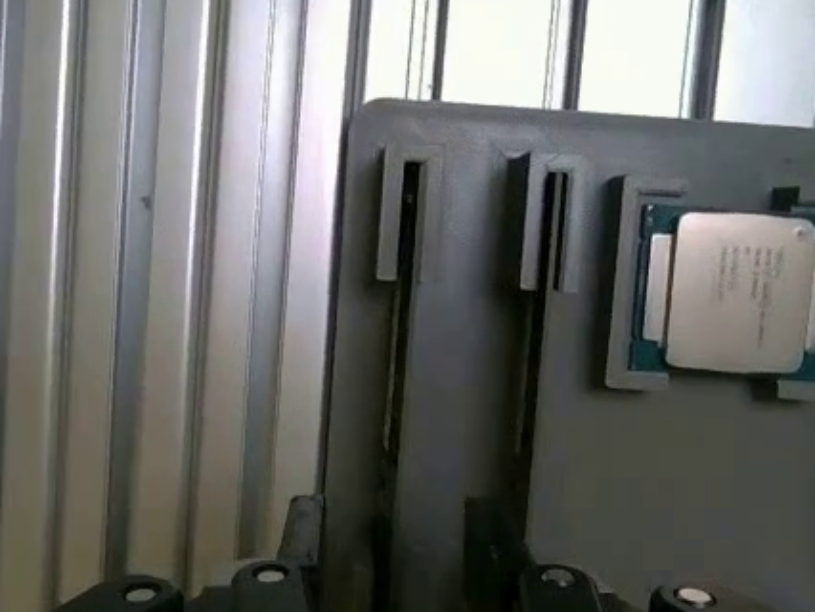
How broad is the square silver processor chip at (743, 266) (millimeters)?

Approximately 38 millimeters.

